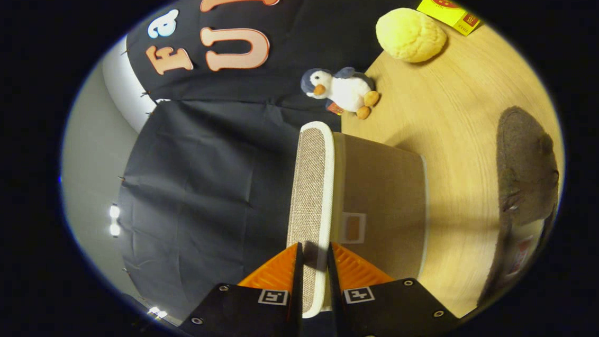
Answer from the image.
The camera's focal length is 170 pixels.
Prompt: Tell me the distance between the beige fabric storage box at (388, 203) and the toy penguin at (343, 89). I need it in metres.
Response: about 0.39 metres

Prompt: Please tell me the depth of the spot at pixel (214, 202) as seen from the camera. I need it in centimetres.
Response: about 84 centimetres

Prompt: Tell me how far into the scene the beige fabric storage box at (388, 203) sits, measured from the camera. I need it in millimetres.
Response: about 187 millimetres

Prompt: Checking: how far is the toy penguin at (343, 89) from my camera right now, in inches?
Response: about 17 inches

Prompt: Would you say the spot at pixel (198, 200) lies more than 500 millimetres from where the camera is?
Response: yes

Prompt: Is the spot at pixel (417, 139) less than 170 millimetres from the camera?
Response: no

